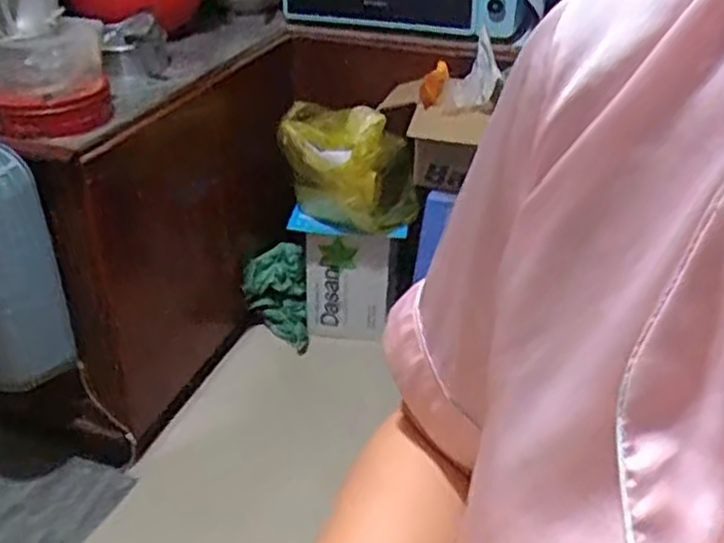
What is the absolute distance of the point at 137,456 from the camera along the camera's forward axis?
1782mm

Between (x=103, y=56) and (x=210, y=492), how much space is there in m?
1.047

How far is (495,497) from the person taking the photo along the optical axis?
26.1 cm

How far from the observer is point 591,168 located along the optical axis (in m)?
0.243

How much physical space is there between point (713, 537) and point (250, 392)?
1.839 meters

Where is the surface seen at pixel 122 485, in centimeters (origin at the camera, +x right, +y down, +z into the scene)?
(-54.5, 48.7, 173.2)

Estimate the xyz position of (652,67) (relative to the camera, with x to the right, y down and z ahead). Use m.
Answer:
(0.088, -0.062, 0.231)

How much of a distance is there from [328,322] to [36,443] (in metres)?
0.800

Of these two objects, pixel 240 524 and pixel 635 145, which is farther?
pixel 240 524

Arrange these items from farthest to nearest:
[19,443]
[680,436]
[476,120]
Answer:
[19,443]
[476,120]
[680,436]

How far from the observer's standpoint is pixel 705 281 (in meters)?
0.210

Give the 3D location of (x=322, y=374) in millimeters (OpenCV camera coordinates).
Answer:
(-108, 281, 2075)

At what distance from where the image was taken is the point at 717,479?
0.211m

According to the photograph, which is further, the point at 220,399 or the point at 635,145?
the point at 220,399

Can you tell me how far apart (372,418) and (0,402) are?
3.184 ft

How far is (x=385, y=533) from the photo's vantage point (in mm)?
343

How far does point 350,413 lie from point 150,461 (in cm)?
60.0

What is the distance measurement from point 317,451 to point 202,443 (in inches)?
13.43

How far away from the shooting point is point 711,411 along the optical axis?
21.3 centimetres

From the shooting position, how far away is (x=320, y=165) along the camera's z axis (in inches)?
68.81

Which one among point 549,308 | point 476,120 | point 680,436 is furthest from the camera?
point 476,120

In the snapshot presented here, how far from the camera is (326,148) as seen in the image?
177.2 centimetres

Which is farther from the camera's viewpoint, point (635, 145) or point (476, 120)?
point (476, 120)
